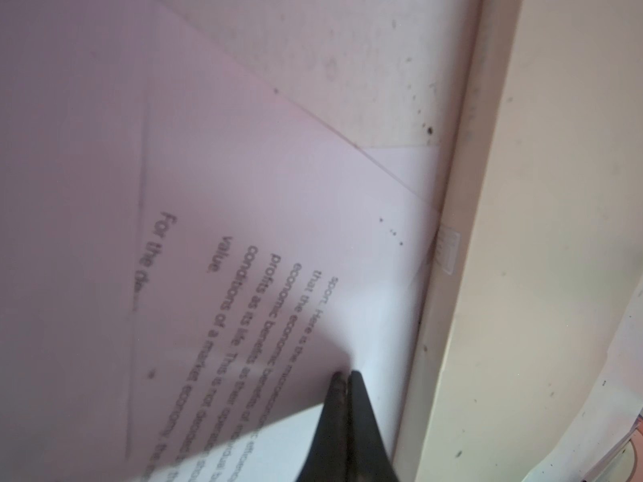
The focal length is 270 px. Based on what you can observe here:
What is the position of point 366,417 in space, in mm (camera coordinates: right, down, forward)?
(13, 45, 74)

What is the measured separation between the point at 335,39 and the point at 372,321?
79 mm

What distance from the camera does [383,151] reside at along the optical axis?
73mm

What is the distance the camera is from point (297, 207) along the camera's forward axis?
71 millimetres

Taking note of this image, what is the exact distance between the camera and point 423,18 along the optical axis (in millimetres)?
65

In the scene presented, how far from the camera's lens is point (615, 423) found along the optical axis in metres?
0.36

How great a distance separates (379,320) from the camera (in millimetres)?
96

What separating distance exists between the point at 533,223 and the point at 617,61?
0.06 metres

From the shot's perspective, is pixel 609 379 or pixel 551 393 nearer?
pixel 551 393

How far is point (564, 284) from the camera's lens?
12.2 centimetres

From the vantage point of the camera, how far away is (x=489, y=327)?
0.352 feet

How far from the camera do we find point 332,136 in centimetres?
6.8

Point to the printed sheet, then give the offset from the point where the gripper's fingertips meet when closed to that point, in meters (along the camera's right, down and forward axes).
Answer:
[271, 292], offset (-0.020, -0.036, -0.019)

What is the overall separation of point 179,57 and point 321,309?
67mm

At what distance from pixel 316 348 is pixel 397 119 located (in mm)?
70

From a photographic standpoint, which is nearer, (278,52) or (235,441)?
(278,52)

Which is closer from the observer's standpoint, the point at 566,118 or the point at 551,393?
the point at 566,118

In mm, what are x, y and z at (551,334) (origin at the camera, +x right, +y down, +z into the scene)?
(124, 47, 136)
